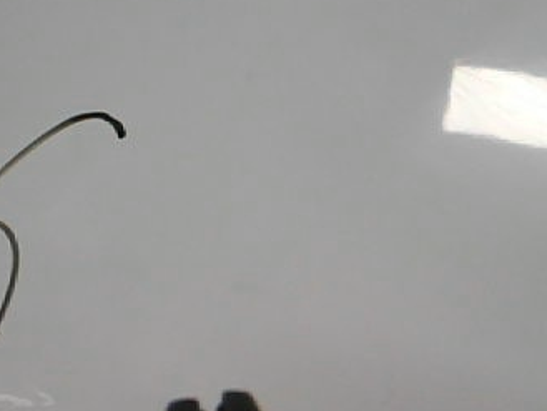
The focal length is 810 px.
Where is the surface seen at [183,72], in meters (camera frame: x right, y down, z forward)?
(-0.034, -0.050, 0.308)

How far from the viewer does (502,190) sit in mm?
257

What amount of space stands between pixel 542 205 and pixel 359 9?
9.6 centimetres

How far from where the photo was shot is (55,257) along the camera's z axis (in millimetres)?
294

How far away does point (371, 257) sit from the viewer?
0.26 meters

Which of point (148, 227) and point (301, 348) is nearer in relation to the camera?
point (301, 348)

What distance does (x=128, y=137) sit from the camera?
0.997 feet

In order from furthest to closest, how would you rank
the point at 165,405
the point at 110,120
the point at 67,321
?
the point at 110,120 > the point at 67,321 > the point at 165,405

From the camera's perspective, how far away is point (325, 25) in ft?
0.98

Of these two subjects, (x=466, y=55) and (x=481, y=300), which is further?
(x=466, y=55)

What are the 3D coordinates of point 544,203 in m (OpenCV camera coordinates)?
(0.081, 0.000, 0.252)

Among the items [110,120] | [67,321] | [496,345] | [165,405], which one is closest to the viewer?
[496,345]

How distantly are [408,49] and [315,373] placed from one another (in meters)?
0.12

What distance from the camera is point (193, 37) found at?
1.025 feet

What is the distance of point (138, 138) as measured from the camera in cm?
30.2

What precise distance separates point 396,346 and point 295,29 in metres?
0.12

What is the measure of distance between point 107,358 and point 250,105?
103mm

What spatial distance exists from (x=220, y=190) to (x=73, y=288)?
0.208 ft

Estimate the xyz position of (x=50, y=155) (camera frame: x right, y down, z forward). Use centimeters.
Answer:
(-8.6, -1.9, 31.1)

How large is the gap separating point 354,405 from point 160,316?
0.237 feet

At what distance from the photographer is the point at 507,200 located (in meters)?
0.26

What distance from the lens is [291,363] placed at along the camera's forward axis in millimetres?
255
